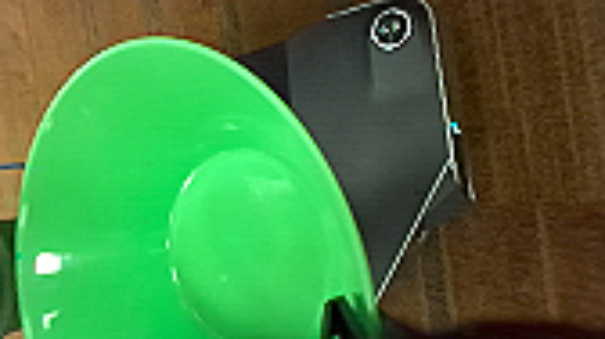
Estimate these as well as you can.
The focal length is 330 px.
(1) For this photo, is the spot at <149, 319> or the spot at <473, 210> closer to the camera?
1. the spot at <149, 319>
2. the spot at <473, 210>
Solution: 1.
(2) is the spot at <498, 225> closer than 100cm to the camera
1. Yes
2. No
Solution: 1.
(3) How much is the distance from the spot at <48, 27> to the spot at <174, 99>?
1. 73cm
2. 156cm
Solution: 2.
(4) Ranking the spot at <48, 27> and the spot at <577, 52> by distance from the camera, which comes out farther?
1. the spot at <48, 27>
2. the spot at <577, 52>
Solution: 1.
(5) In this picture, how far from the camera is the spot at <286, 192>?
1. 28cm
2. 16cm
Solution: 2.
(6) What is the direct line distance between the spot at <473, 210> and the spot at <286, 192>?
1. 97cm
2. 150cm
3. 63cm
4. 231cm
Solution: 3.
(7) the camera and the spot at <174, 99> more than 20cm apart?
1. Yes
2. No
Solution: 2.
